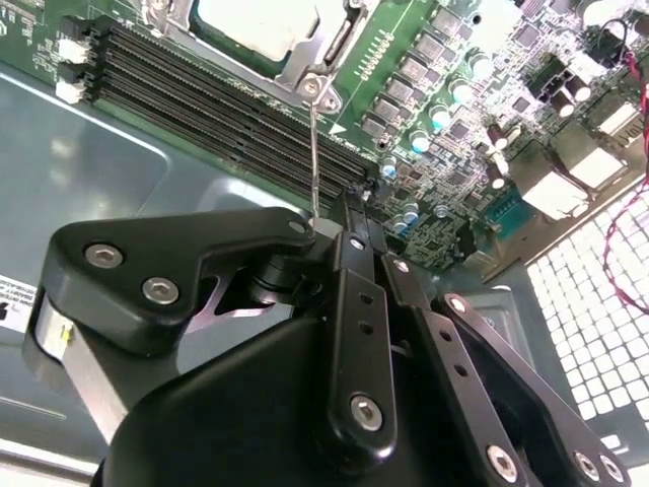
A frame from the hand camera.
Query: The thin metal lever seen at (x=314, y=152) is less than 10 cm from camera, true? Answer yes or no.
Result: No
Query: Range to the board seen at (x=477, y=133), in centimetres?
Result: 18.9
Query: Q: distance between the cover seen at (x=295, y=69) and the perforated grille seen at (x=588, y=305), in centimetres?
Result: 15.4
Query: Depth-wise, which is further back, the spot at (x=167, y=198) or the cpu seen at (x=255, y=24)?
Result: spot at (x=167, y=198)
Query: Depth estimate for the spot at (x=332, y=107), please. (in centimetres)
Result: 18.8
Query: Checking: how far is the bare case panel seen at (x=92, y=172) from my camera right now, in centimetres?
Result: 17.9
